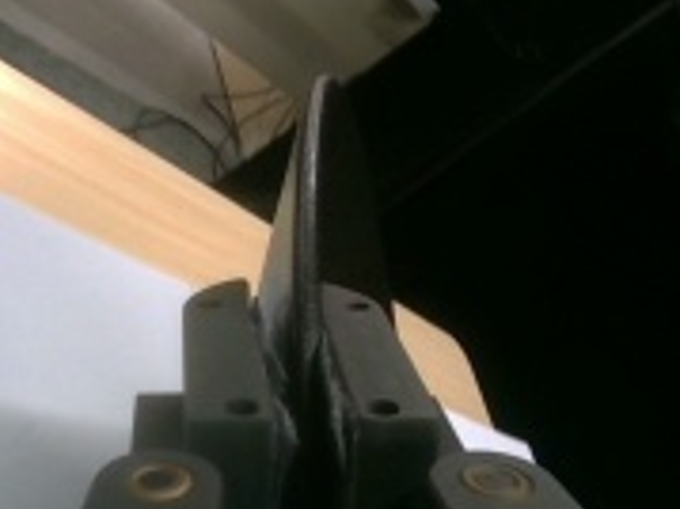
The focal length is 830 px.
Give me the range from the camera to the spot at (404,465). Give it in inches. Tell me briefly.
3.1 inches or so.
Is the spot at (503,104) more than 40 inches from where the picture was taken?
yes
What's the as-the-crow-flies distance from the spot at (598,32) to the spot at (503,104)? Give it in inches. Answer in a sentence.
I'd say 7.0 inches.
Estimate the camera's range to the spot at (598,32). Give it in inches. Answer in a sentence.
It's about 55.3 inches away.
